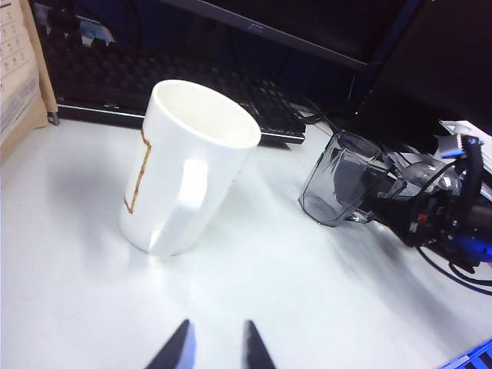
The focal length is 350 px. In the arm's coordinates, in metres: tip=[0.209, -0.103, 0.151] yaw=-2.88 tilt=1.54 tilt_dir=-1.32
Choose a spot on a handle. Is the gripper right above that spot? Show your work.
Handle: at (164, 240)
Going straight down, the gripper lands: below the picture
Error right in the picture ≈ -0.020 m
Error up in the picture ≈ 0.126 m
Picture right, in the arm's axes = (cos(yaw), sin(yaw)) = (cos(-2.88), sin(-2.88)) = (-0.966, -0.259)
Picture up, in the arm's axes = (-sin(yaw), cos(yaw)) = (0.259, -0.966)
Move = error right × picture right + error up × picture up = -0.020 × (-0.966, -0.259) + 0.126 × (0.259, -0.966) = (0.052, -0.117) m
Target = tip + move = (0.209, -0.103) + (0.052, -0.117) = (0.261, -0.220) m
Distance to move = √(0.052² + (-0.117)²) = 0.128 m
Lined up (within 0.02 m)? 0.128 ≥ 0.02, so no
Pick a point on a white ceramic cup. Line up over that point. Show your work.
White ceramic cup: at (198, 140)
Going straight down, the gripper lands: below the picture
Error right in the picture ≈ -0.021 m
Error up in the picture ≈ 0.141 m
Picture right, in the arm's axes = (cos(yaw), sin(yaw)) = (cos(-2.88), sin(-2.88)) = (-0.966, -0.259)
Picture up, in the arm's axes = (-sin(yaw), cos(yaw)) = (0.259, -0.966)
Move = error right × picture right + error up × picture up = -0.021 × (-0.966, -0.259) + 0.141 × (0.259, -0.966) = (0.057, -0.131) m
Target = tip + move = (0.209, -0.103) + (0.057, -0.131) = (0.266, -0.234) m
Distance to move = √(0.057² + (-0.131)²) = 0.143 m
Lined up before the move (within 0.02 m)? 0.143 ≥ 0.02, so no
